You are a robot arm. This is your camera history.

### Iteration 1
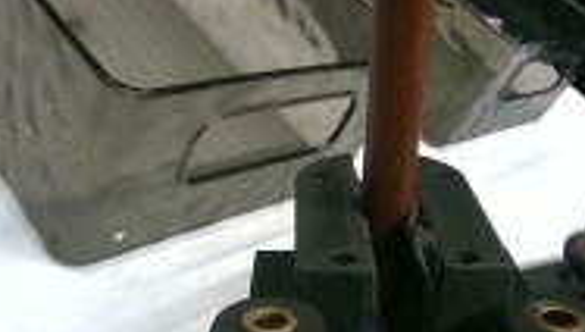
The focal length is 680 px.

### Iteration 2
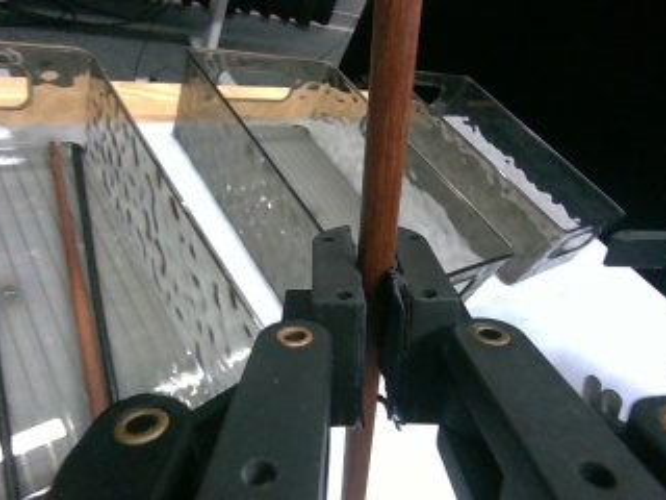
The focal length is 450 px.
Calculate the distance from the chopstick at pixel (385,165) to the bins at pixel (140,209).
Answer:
23.2 centimeters.
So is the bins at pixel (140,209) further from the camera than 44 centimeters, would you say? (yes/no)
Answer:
No.
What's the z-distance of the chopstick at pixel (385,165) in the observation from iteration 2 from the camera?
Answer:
8.1 centimeters.
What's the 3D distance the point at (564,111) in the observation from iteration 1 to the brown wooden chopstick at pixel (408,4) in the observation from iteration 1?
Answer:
48.8 centimeters.
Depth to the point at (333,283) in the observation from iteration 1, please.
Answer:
7.7 centimeters.
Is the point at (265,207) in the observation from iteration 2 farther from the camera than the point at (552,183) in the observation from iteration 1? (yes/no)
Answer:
No.
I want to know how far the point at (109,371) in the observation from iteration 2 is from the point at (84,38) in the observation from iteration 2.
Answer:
174.3 centimeters.
